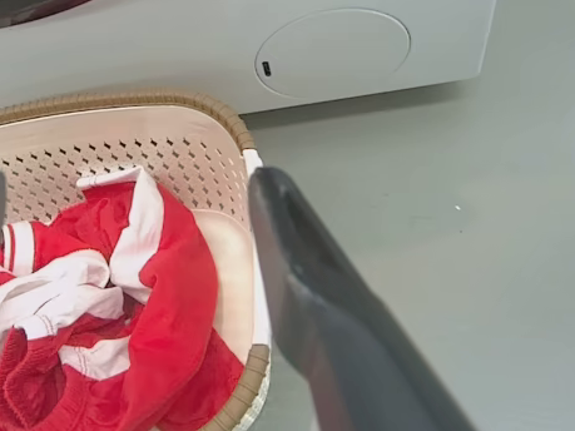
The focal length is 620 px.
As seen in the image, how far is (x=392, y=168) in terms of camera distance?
519 mm

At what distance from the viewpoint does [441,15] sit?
0.441 metres

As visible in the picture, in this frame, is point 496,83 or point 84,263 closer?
point 84,263

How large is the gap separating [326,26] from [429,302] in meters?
0.204

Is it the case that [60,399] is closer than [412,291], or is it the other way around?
[60,399]

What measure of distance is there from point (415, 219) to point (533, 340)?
0.360ft

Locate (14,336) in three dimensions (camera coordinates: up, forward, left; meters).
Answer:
(-0.078, 0.373, 0.171)

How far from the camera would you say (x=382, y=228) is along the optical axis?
50.0cm

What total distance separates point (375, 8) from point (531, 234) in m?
0.194

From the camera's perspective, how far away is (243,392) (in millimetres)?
312

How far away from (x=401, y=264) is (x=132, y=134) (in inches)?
8.56

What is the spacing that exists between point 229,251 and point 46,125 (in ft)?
0.546

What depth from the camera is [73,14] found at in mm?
389

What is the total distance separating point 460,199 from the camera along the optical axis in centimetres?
50.0

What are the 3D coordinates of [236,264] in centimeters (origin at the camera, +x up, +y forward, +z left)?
(-3.7, 47.3, 3.9)

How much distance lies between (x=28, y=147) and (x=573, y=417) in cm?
40.1

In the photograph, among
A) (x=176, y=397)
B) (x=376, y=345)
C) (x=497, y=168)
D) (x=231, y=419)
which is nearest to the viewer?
(x=376, y=345)

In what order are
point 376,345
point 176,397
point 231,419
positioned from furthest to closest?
point 176,397
point 231,419
point 376,345

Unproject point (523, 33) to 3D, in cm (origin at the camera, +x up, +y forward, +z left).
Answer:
(15.1, 55.6, -18.9)

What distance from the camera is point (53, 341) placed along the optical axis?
374 millimetres

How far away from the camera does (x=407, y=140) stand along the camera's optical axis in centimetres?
52.8

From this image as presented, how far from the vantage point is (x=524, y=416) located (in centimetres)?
43.3
